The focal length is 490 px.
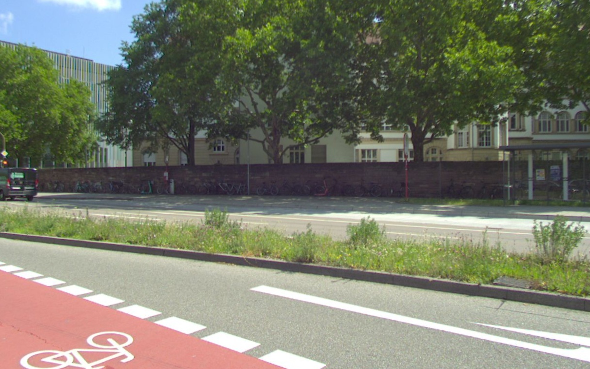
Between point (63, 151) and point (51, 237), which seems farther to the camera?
point (63, 151)

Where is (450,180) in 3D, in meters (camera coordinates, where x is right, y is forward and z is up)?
(9.39, 30.23, 0.25)

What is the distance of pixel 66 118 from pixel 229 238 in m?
47.4

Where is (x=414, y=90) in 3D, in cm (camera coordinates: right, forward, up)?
(642, 2652, 494)

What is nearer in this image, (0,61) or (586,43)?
(586,43)

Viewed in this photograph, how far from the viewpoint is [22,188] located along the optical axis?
31717 mm

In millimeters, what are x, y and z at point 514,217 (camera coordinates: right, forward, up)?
(7985, 18413, -1161)

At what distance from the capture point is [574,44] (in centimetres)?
2286

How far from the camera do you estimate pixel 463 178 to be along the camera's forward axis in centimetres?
3001

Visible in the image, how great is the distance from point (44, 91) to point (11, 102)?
3.41 metres

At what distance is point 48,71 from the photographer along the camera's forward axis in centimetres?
5262

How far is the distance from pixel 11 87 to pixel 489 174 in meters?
46.7

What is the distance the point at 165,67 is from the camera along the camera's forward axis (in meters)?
31.8

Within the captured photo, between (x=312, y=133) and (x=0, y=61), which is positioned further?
(x=0, y=61)

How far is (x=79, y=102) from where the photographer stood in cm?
5177

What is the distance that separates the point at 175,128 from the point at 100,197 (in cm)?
872

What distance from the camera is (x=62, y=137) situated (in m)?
54.1

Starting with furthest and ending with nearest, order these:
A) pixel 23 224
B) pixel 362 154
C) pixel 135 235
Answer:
pixel 362 154
pixel 23 224
pixel 135 235

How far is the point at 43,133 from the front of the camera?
4896cm

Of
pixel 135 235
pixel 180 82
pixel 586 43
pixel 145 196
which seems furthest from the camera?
pixel 145 196

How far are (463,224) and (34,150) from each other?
53765 mm

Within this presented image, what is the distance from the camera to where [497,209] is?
20694mm

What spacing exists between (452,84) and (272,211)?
1050 cm
